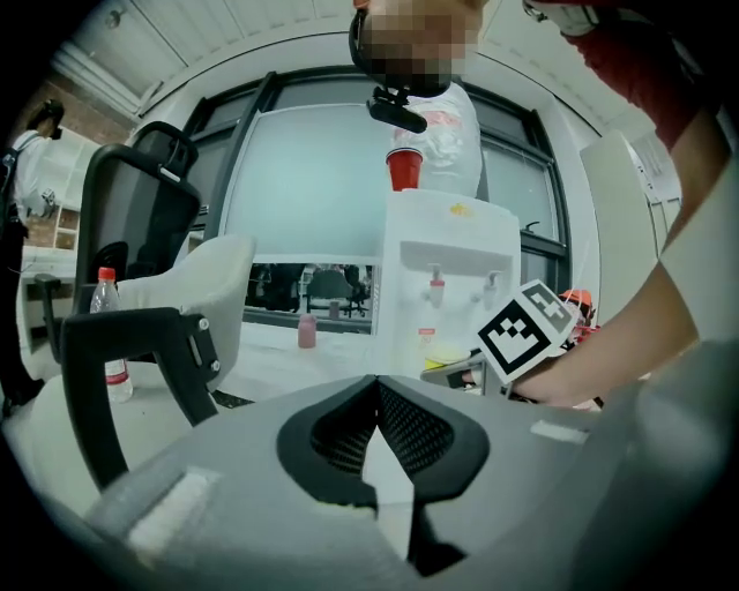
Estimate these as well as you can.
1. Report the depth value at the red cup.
28.3 cm
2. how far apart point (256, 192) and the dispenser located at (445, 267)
125.1 cm
